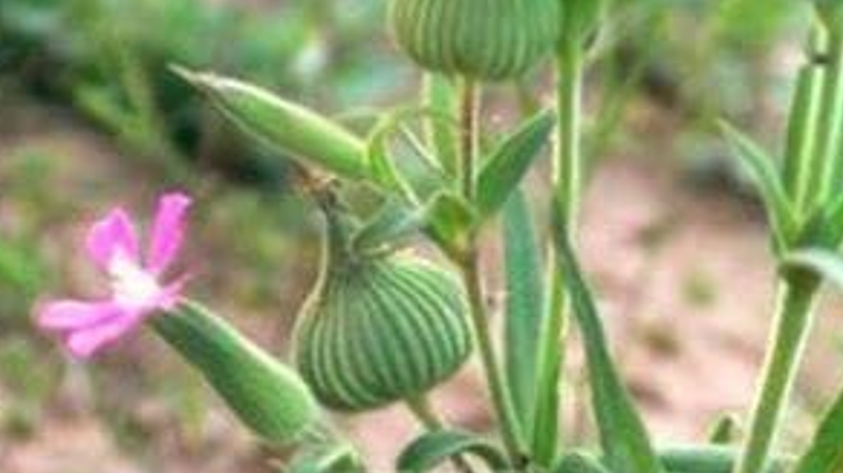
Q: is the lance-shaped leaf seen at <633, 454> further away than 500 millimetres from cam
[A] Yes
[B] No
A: B
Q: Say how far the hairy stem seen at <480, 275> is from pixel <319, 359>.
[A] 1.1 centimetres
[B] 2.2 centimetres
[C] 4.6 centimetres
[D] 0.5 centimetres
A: B
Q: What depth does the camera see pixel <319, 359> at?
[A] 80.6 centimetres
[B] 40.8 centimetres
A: B
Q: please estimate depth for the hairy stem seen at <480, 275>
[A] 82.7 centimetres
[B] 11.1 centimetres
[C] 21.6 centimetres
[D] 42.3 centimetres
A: D
